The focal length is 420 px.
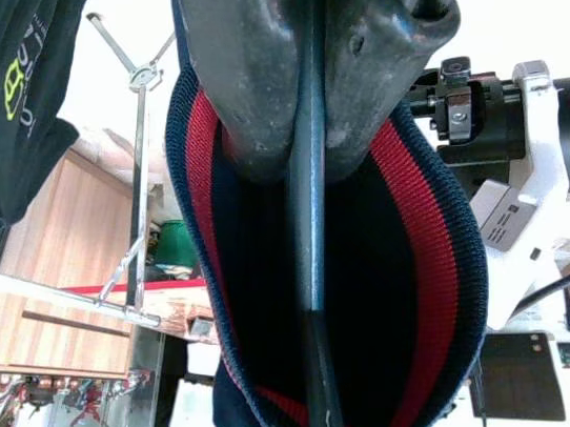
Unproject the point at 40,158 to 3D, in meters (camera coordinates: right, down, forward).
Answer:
(-0.426, -0.097, 0.709)

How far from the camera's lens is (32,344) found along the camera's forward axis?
1.159 metres

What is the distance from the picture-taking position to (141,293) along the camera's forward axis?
89.7cm

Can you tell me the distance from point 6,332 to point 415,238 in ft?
4.393

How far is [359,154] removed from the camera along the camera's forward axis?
0.261ft

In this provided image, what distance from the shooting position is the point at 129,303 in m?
0.880

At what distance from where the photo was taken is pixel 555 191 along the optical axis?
0.542 ft

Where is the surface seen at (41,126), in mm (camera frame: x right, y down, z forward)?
(-409, -146, 683)

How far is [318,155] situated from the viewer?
0.237ft

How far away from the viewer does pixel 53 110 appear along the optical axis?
71.5 cm

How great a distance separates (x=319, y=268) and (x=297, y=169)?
20 mm

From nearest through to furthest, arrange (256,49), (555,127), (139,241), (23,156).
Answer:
(256,49) < (555,127) < (23,156) < (139,241)

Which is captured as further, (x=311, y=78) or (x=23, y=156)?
(x=23, y=156)

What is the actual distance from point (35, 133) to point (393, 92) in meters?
0.749

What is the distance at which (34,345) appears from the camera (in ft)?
3.824

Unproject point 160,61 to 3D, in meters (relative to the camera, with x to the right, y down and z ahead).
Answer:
(-0.275, -0.336, 0.910)

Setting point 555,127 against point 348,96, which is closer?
point 348,96

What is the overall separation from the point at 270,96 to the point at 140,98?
0.949 m

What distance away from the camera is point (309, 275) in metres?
0.081

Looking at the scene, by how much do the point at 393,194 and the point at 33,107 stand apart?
0.715 metres

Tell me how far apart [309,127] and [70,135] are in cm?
83.5

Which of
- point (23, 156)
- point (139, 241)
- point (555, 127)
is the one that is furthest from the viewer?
point (139, 241)

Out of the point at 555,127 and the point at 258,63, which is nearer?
the point at 258,63
